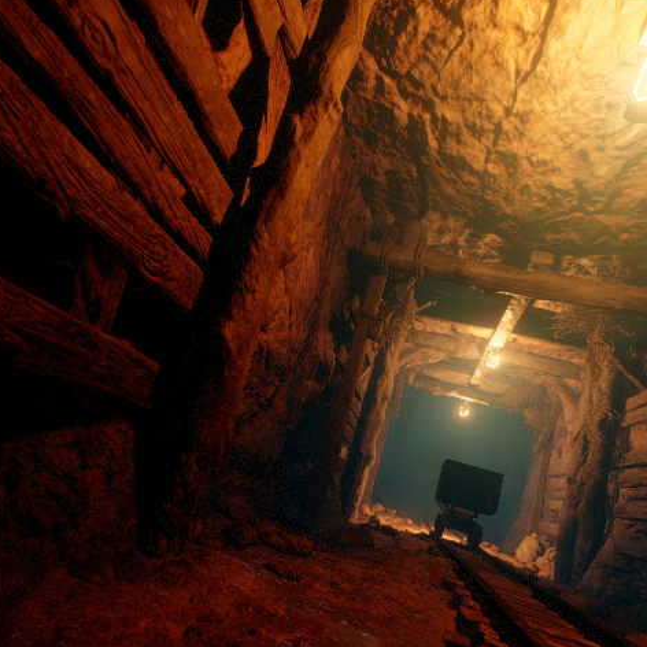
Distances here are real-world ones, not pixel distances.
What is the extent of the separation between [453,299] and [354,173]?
11.2ft

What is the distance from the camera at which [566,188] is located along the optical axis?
4854 millimetres

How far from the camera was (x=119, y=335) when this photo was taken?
222 cm

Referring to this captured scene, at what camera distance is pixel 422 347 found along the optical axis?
34.6ft

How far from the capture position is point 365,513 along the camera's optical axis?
912 cm

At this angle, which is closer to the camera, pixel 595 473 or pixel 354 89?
pixel 354 89

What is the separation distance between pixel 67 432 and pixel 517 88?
442cm

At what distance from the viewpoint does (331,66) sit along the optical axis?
2.97 m

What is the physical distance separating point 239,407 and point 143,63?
3210 mm

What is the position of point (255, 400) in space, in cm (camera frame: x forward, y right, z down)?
(465, -72, 84)

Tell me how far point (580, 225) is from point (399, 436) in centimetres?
1405

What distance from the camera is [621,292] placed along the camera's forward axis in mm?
5351

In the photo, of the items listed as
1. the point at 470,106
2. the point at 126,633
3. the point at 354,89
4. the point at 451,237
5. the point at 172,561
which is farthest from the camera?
the point at 451,237

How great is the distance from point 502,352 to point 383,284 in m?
4.67

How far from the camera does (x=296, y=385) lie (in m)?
5.64

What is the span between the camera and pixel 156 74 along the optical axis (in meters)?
1.85

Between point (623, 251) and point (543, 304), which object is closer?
point (623, 251)

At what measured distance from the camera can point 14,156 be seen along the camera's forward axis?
1373 mm

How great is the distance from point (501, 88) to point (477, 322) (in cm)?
484

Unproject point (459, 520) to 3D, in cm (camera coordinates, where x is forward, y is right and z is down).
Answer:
(758, 249, 360)

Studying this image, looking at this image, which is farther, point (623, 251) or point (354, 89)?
point (623, 251)

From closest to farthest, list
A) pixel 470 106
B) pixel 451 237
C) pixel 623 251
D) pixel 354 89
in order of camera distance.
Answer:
pixel 470 106, pixel 354 89, pixel 623 251, pixel 451 237

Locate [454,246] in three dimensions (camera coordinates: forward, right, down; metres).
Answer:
(6.92, 2.06, -1.18)
